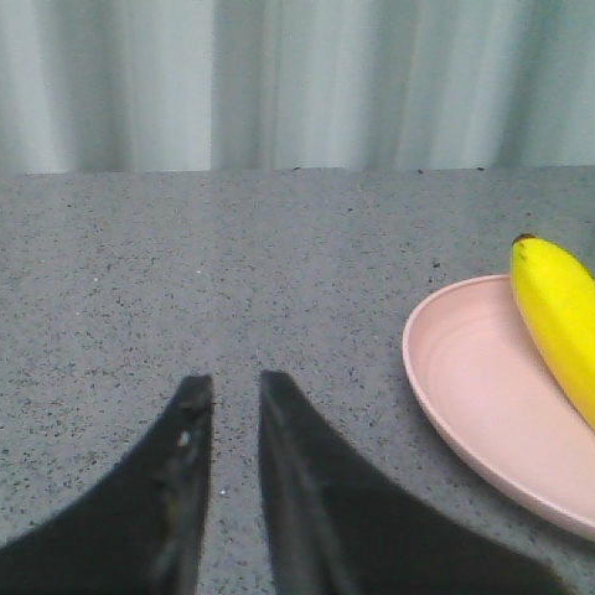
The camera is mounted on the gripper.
| the banana seen at column 578, row 332 offset from gripper (L/R) | right by 18 centimeters |
| gripper tip distance to the plate seen at column 474, row 386 | 25 centimeters |
| fingers to the banana seen at column 578, row 332 forward along the tool axis | 18 centimeters |
